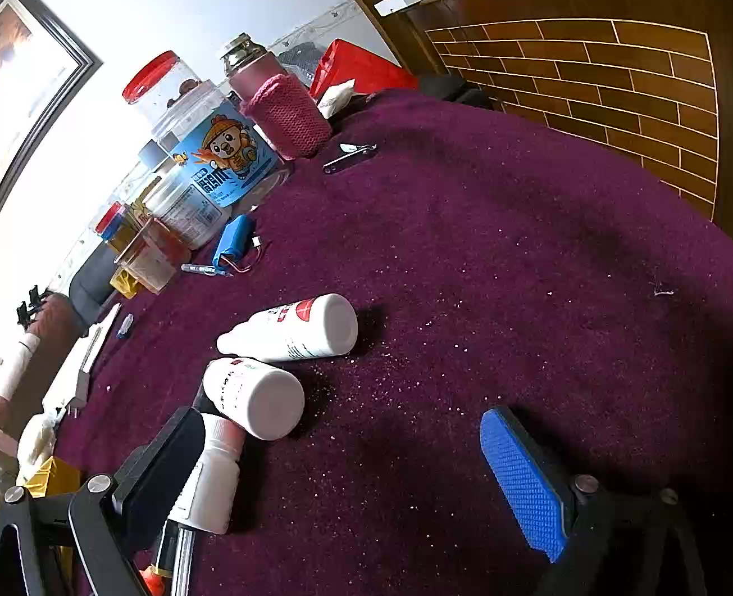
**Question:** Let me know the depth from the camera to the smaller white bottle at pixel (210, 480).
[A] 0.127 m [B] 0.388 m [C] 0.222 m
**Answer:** A

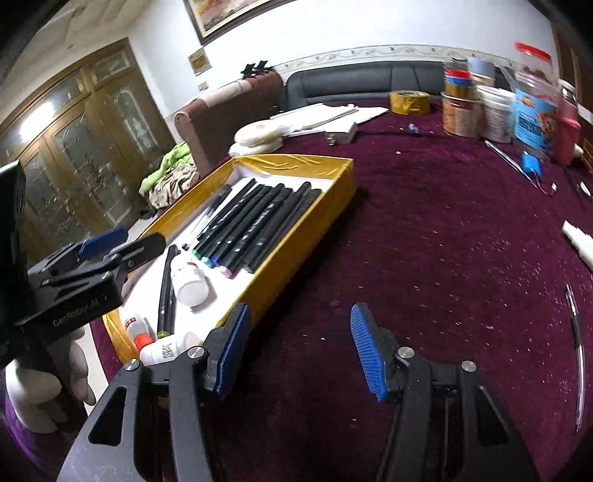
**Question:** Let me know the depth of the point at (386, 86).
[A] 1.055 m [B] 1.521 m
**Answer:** A

